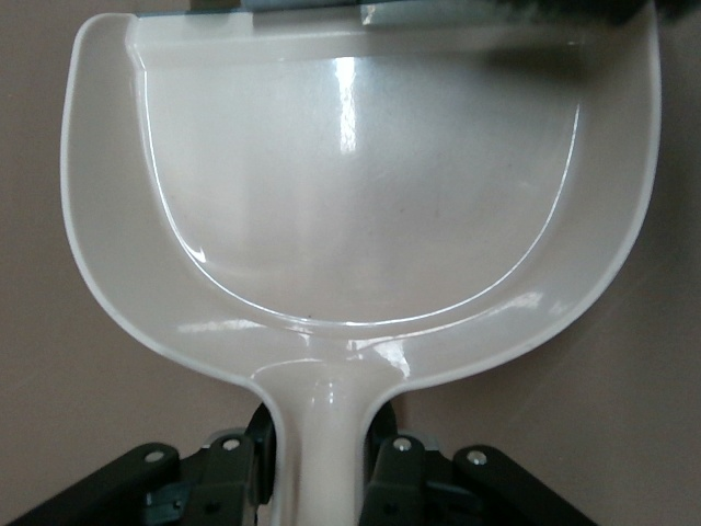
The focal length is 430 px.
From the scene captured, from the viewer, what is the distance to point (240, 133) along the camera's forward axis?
0.675 ft

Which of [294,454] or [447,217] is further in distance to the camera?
[447,217]

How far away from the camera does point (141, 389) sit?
212 mm

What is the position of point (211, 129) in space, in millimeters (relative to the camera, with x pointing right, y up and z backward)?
(-70, 67, -207)

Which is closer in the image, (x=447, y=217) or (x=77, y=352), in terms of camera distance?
(x=447, y=217)

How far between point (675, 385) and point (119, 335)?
0.26 m

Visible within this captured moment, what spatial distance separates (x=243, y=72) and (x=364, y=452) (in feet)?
0.59

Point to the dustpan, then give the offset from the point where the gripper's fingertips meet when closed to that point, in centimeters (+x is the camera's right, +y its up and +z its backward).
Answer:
[362,219], offset (1.4, 8.5, -3.4)

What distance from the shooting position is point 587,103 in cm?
18.9

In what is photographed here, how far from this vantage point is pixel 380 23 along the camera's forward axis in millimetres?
198

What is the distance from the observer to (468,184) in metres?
0.19

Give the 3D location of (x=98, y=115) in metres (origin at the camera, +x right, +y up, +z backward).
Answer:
(-0.117, 0.070, -0.193)

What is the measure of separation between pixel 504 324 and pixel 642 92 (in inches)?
4.38

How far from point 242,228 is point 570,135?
0.515ft

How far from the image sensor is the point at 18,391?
0.725 ft

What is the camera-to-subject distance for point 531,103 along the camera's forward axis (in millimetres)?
192

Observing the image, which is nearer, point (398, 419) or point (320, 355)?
point (320, 355)

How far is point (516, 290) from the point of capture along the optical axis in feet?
0.59
